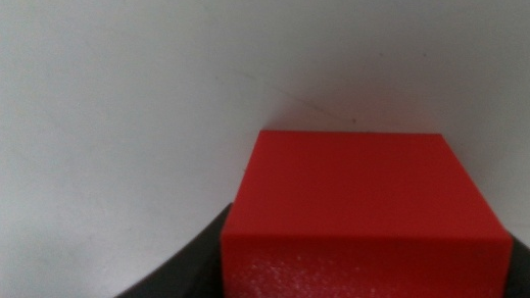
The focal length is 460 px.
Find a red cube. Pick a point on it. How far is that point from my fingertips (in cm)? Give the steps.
Where the fingertips would meet: pixel (351, 236), depth: about 11.9 cm
Red cube: pixel (363, 220), depth: about 8.6 cm
Ahead = object depth - fingertip depth = 8.6 - 11.9 = -3.3 cm
Right of the fingertips: about 0.0 cm
Down from the fingertips: about -1.2 cm
Distance = sqrt(ahead^2 + right^2 + down^2) = sqrt((-3.3)^2 + 0.0^2 + (-1.2)^2) = 3.5 cm
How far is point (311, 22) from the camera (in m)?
0.12
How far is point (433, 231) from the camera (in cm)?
8.4
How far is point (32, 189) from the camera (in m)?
0.14
